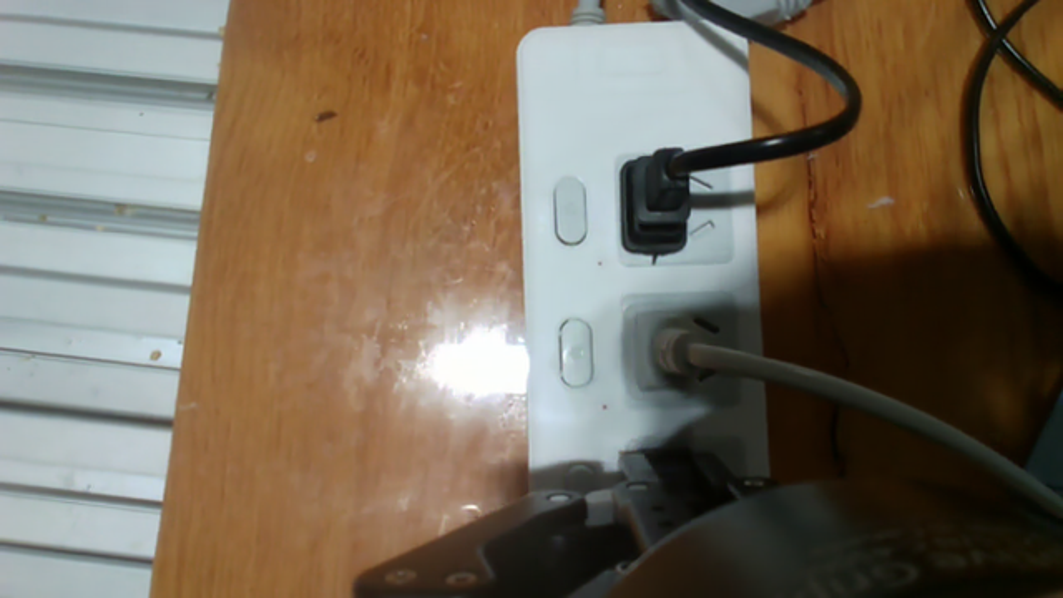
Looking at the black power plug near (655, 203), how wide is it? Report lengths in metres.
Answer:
about 0.020m
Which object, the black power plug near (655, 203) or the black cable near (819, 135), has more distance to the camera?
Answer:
the black power plug
